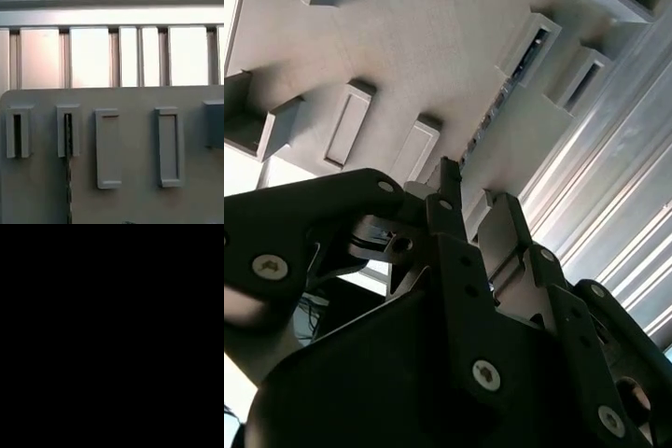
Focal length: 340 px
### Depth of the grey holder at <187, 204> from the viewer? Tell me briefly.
The grey holder at <187, 204> lies at roughly 27.4 centimeters from the camera.

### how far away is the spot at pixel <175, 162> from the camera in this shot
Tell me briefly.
Measured from the camera, the spot at pixel <175, 162> is 26.3 centimeters away.

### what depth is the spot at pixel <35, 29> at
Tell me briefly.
In this image, the depth of the spot at pixel <35, 29> is roughly 26.2 centimeters.

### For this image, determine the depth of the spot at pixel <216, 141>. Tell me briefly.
Looking through the camera, the spot at pixel <216, 141> is about 26.3 centimeters away.

